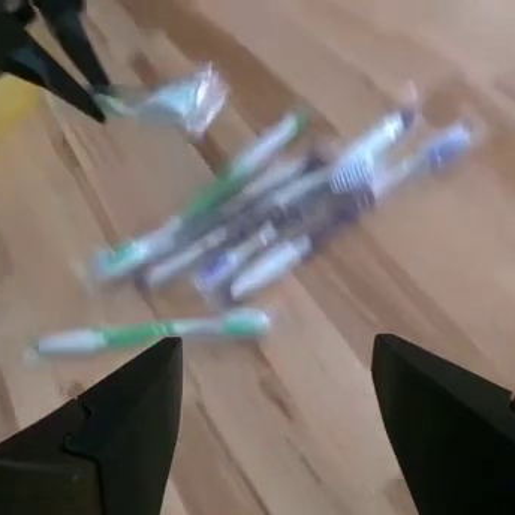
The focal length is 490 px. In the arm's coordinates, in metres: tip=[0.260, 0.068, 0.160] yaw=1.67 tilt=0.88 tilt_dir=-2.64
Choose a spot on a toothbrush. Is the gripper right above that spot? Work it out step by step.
Toothbrush: pixel (241, 322)
Where the gripper would land: (401, 429)
Error right in the image ≈ -0.087 m
Error up in the image ≈ 0.067 m
Image right, in the arm's axes = (cos(yaw), sin(yaw)) = (cos(1.67), sin(1.67)) = (-0.099, 0.995)
Image up, in the arm's axes = (-sin(yaw), cos(yaw)) = (-0.995, -0.099)
Move = error right * image right + error up * image up = -0.087 * (-0.099, 0.995) + 0.067 * (-0.995, -0.099) = (-0.058, -0.093) m
New position = tip + move = (0.260, 0.068) + (-0.058, -0.093) = (0.202, -0.025) m
Distance to move = sqrt((-0.058)^2 + (-0.093)^2) = 0.110 m
Lined up (within 0.02 m)? 0.110 >= 0.02, so no
